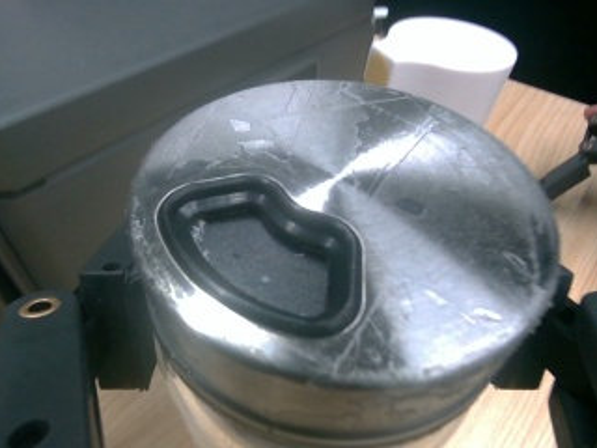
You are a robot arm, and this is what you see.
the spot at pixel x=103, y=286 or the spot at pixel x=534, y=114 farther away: the spot at pixel x=534, y=114
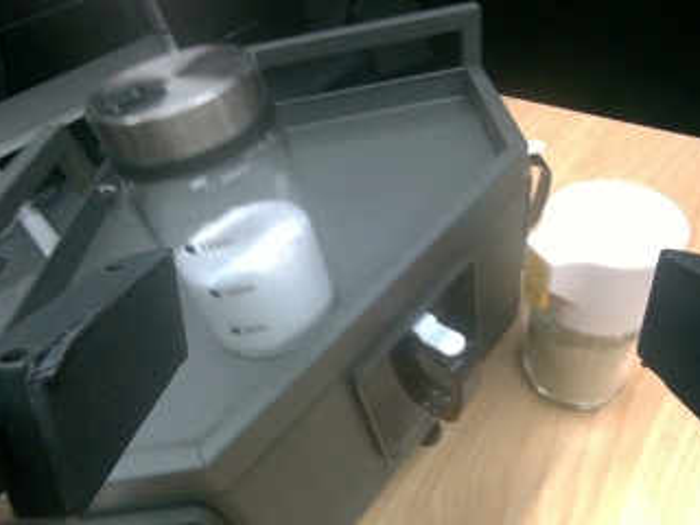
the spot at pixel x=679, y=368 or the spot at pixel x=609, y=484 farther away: the spot at pixel x=609, y=484
